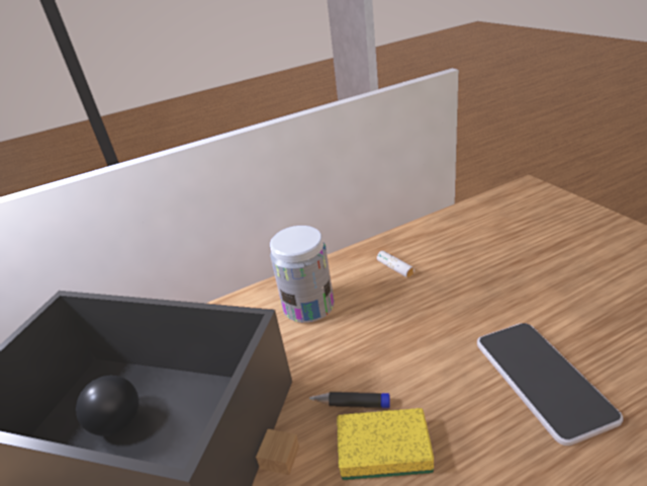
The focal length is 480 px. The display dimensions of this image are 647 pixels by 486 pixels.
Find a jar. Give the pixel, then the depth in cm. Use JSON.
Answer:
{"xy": [302, 273], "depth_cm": 62.3}

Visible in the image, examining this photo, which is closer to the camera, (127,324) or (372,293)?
(127,324)

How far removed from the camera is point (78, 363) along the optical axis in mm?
637

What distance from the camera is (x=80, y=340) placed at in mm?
639

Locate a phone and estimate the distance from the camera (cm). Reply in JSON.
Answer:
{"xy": [549, 384], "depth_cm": 53.3}

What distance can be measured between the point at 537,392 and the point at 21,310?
2.775 ft

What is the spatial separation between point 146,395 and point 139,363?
5.9 centimetres

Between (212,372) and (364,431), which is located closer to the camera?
(364,431)

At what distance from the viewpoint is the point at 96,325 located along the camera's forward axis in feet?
2.03

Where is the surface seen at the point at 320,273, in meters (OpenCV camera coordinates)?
(-0.003, 0.041, 0.638)

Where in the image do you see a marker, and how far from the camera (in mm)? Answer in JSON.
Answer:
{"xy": [354, 399], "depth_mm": 541}

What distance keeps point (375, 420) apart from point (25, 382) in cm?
41.1

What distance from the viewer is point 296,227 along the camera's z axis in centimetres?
66.3

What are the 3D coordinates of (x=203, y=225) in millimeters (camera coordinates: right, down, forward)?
(-237, -35, 940)

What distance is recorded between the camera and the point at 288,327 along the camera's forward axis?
26.57 inches

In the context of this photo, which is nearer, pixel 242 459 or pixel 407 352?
pixel 242 459

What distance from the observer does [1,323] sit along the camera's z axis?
848 mm

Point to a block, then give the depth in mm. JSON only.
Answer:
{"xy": [278, 452], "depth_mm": 490}

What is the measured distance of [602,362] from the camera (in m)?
0.56

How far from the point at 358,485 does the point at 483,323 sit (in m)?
0.28

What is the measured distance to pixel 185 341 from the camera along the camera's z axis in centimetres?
59.0
